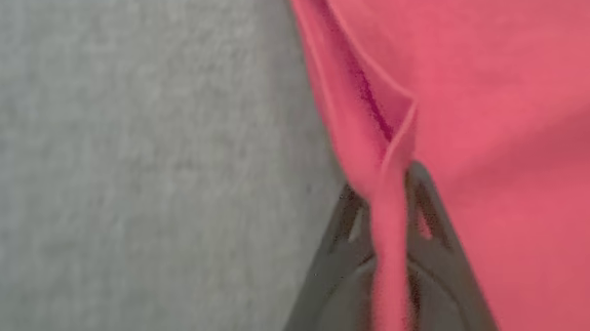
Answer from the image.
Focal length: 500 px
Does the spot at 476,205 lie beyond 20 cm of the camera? no
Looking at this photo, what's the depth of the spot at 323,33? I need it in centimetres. about 10.7 cm
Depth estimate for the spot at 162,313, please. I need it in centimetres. about 9.9 cm
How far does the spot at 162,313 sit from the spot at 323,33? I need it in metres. about 0.063 m
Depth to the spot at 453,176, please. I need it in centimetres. about 10.8 cm
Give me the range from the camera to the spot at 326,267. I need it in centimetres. about 7.8 cm
